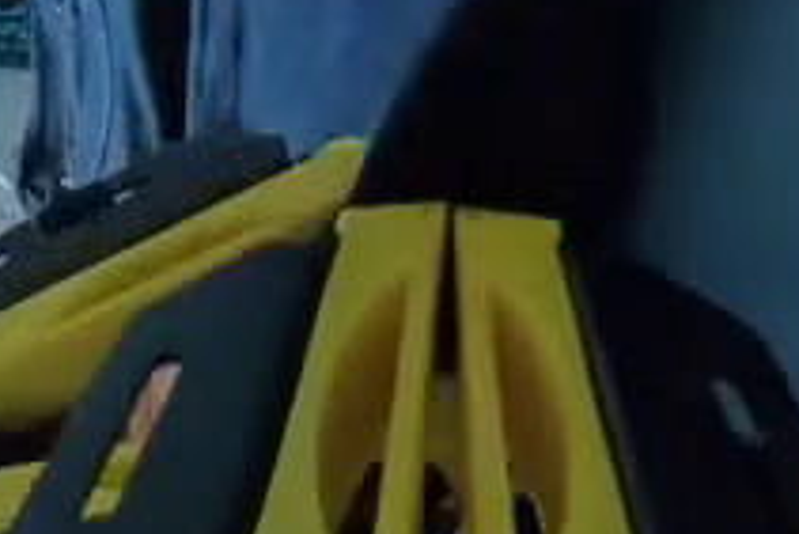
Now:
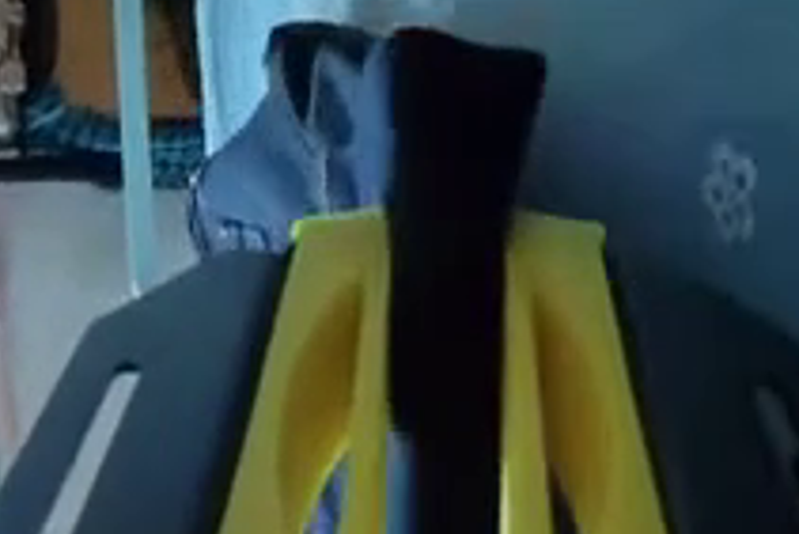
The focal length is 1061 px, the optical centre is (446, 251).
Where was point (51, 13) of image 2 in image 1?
out of view
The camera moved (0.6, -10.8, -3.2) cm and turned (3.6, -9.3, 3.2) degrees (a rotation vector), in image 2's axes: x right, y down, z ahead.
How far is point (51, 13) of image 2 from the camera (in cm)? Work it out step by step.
Same point in image 1: out of view, so can't triangulate
Depth ≈ 259.7 cm
